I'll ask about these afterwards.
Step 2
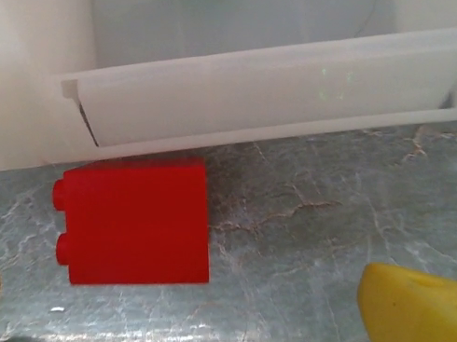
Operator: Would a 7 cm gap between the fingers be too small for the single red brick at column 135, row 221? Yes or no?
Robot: no
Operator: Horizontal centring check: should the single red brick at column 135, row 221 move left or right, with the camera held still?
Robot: right
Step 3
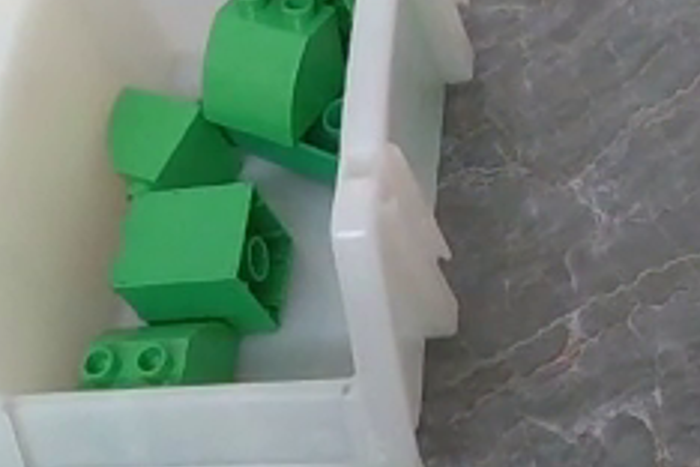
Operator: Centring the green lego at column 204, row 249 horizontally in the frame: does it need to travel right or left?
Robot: right
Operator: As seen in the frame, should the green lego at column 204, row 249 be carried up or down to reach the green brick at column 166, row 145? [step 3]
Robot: up
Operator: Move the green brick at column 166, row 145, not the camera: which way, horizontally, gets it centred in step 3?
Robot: right
